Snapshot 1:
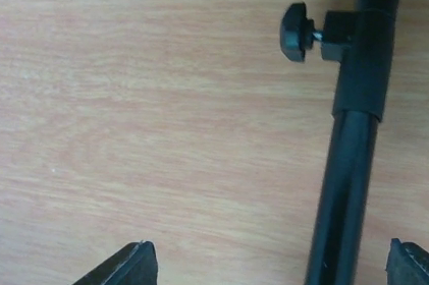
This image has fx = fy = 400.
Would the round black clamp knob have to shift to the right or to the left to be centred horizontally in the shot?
left

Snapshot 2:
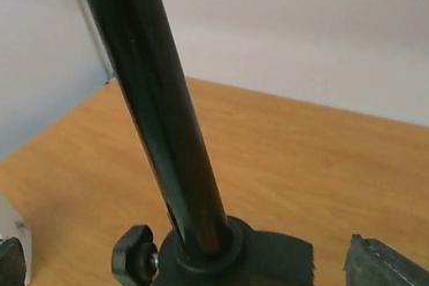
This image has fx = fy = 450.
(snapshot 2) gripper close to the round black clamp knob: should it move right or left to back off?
right

